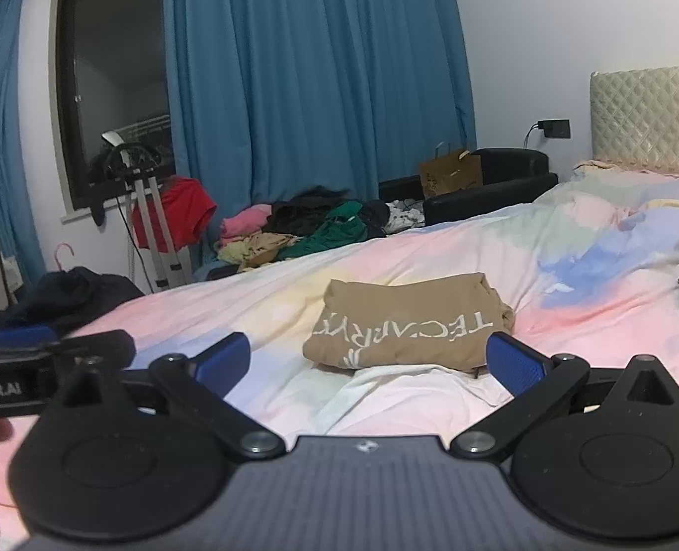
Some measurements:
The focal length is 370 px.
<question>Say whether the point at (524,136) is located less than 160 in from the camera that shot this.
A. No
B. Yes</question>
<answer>B</answer>
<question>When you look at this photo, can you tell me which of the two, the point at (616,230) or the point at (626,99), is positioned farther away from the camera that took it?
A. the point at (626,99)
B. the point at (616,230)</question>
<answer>A</answer>
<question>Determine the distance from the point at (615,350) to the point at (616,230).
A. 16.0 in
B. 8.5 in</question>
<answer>A</answer>
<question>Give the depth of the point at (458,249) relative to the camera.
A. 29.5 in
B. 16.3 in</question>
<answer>A</answer>
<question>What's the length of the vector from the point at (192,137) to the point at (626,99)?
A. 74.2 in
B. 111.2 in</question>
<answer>A</answer>
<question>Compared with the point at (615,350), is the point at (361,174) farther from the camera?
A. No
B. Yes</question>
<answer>B</answer>
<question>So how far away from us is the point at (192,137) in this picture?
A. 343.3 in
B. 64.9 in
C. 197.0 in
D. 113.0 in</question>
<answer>B</answer>
